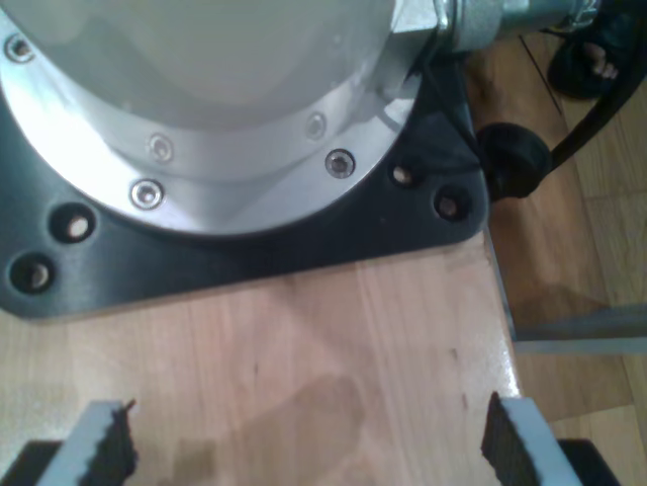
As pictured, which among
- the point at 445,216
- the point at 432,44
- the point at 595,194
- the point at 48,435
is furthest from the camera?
the point at 595,194

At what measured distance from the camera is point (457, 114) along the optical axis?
19.6cm

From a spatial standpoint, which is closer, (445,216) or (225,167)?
(225,167)

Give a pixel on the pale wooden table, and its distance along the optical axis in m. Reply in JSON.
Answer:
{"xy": [304, 345], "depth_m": 0.185}

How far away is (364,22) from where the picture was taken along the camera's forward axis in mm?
85

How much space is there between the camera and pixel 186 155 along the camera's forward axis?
113mm

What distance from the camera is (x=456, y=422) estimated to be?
18.8 cm

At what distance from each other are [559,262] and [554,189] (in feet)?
0.428

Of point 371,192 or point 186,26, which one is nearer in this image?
point 186,26

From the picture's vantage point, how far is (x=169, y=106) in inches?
3.69

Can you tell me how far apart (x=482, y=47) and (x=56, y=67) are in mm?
109

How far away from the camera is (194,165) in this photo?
0.118m

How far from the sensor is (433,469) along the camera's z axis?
18.5 centimetres

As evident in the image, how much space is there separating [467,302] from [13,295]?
0.132 metres

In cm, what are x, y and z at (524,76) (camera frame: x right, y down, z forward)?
(36.6, -31.4, 114.1)

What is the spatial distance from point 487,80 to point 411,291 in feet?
3.369

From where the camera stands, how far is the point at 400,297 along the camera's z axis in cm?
19.1

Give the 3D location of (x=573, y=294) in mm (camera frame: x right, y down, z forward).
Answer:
(436, 81, 1088)
